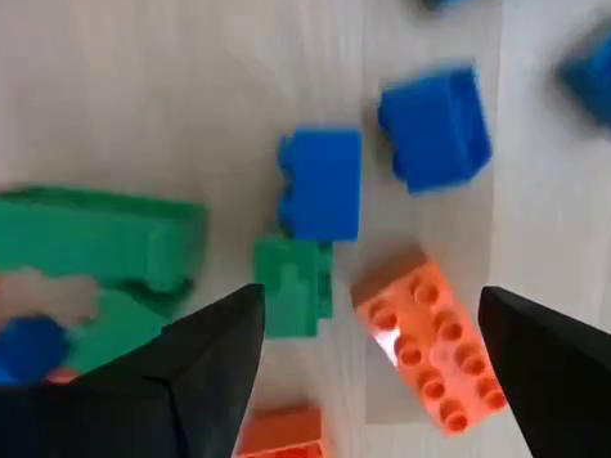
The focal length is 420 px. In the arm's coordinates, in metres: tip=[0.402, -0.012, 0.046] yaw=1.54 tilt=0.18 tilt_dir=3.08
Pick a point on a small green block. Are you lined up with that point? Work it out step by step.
Small green block: pixel (292, 288)
Where the gripper would land: (365, 252)
Offset right in the picture ≈ -0.025 m
Offset up in the picture ≈ -0.005 m
Picture right, in the arm's axes = (cos(yaw), sin(yaw)) = (cos(1.54), sin(1.54)) = (0.031, 1.000)
Picture up, in the arm's axes = (-sin(yaw), cos(yaw)) = (-1.000, 0.031)
Move = offset right × picture right + offset up × picture up = -0.025 × (0.031, 1.000) + (-0.005) × (-1.000, 0.031) = (0.004, -0.025) m
Goal = tip + move = (0.402, -0.012) + (0.004, -0.025) = (0.406, -0.037) m
Length of the move = √(0.004² + (-0.025)²) = 0.025 m
Lined up (within 0.02 m)? 0.025 ≥ 0.02, so no
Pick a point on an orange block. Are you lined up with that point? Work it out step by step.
Orange block: pixel (419, 348)
Where the gripper would land: (365, 252)
Offset right in the picture ≈ 0.019 m
Offset up in the picture ≈ -0.030 m
Picture right, in the arm's axes = (cos(yaw), sin(yaw)) = (cos(1.54), sin(1.54)) = (0.031, 1.000)
Picture up, in the arm's axes = (-sin(yaw), cos(yaw)) = (-1.000, 0.031)
Move = offset right × picture right + offset up × picture up = 0.019 × (0.031, 1.000) + (-0.030) × (-1.000, 0.031) = (0.031, 0.018) m
Goal = tip + move = (0.402, -0.012) + (0.031, 0.018) = (0.433, 0.006) m
Length of the move = √(0.031² + 0.018²) = 0.036 m
Lined up (within 0.02 m)? 0.036 ≥ 0.02, so no
